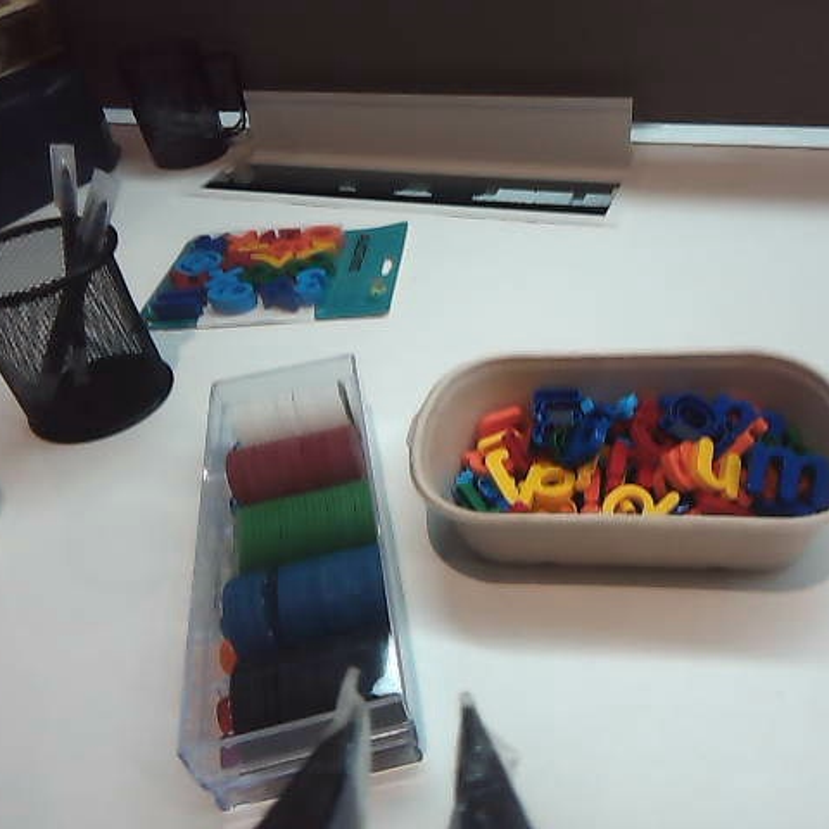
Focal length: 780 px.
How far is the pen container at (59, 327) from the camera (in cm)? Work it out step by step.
Actual size ≈ 12.8 cm
Opposite edges: (12, 228), (101, 436)
Apparent size = √((101 - 12)² + (436 - 228)²) = 226 px
Depth = focal length · actual size / apparent size = 780 · 12.8 / 226 = 44.2 cm
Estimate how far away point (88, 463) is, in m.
0.43
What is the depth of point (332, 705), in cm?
26.2
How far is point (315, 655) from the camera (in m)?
0.28
